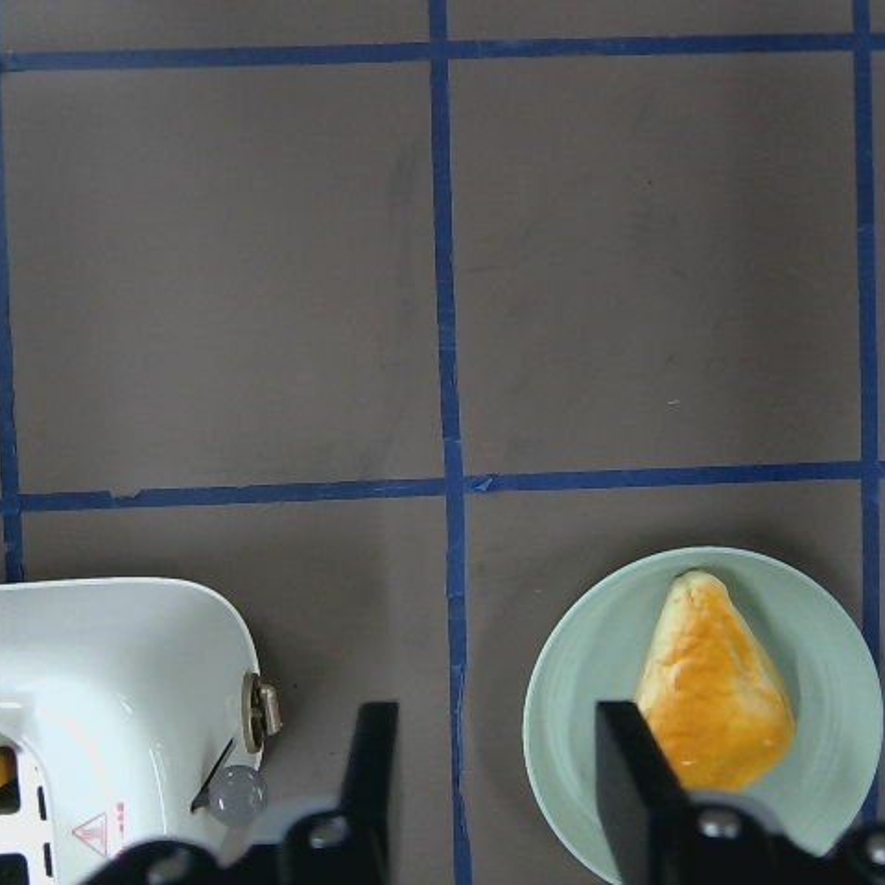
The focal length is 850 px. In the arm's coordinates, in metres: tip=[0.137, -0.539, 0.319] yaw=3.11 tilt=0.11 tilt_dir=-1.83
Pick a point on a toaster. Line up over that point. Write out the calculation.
Toaster: pixel (120, 690)
Where the gripper would land: (444, 553)
Gap right in the picture ≈ -0.130 m
Gap up in the picture ≈ -0.033 m
Picture right, in the arm's axes = (cos(yaw), sin(yaw)) = (cos(3.11), sin(3.11)) = (-1.000, 0.032)
Picture up, in the arm's axes = (-sin(yaw), cos(yaw)) = (-0.032, -1.000)
Move = gap right · picture right + gap up · picture up = -0.130 · (-1.000, 0.032) + (-0.033) · (-0.032, -1.000) = (0.131, 0.029) m
Goal = tip + move = (0.137, -0.539) + (0.131, 0.029) = (0.268, -0.510) m
Length of the move = √(0.131² + 0.029²) = 0.134 m
Already lined up (within 0.02 m)? 0.134 ≥ 0.02, so no
